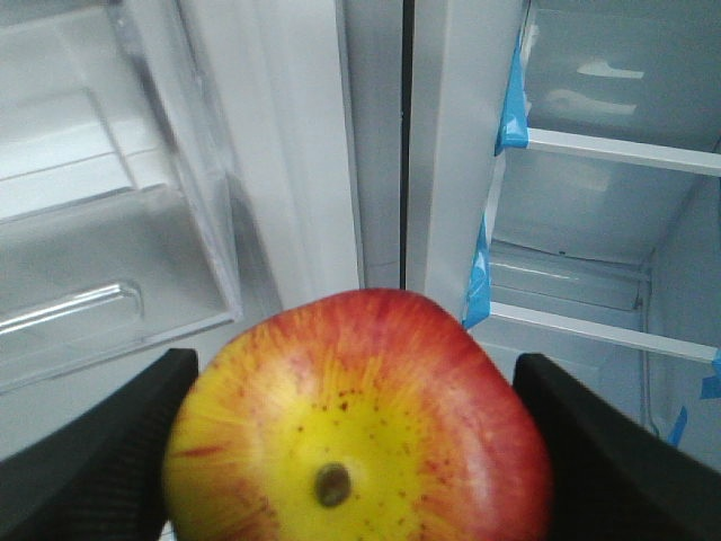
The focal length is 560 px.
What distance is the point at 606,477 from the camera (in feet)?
0.266

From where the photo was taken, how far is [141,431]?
8.9 centimetres

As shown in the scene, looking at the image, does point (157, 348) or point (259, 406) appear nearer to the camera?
point (259, 406)

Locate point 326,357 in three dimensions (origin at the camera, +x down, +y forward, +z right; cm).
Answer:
(1.8, 9.5, -0.6)

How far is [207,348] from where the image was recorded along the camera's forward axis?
1.048 ft

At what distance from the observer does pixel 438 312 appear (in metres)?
0.103

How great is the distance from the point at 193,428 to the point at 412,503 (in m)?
0.037

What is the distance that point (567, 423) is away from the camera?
0.311ft

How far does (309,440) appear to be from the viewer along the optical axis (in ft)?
0.287

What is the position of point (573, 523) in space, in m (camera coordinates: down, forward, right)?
(0.044, 0.091, 0.034)

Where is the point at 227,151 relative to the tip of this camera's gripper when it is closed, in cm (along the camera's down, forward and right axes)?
(-6.7, 8.4, -5.0)

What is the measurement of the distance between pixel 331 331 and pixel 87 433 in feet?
0.132

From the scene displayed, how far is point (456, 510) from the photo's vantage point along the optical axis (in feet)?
0.269

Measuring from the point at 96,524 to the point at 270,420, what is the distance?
1.07 inches

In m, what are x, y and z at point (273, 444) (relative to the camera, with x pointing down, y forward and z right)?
(0.030, 0.088, -0.014)

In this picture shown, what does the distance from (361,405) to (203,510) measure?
2.9 cm

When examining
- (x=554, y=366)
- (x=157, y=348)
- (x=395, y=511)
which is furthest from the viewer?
(x=157, y=348)

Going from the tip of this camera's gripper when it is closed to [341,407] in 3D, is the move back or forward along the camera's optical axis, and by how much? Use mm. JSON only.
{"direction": "back", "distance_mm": 31}

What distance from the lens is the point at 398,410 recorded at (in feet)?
0.293

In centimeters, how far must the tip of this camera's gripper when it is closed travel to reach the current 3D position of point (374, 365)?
2.9

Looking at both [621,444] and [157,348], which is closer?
[621,444]

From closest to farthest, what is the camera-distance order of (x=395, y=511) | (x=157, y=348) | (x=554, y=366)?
1. (x=395, y=511)
2. (x=554, y=366)
3. (x=157, y=348)

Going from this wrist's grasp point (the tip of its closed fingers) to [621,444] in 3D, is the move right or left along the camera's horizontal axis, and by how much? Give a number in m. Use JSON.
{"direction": "right", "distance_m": 0.038}

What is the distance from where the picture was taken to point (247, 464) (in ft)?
0.283

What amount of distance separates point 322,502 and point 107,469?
31 mm
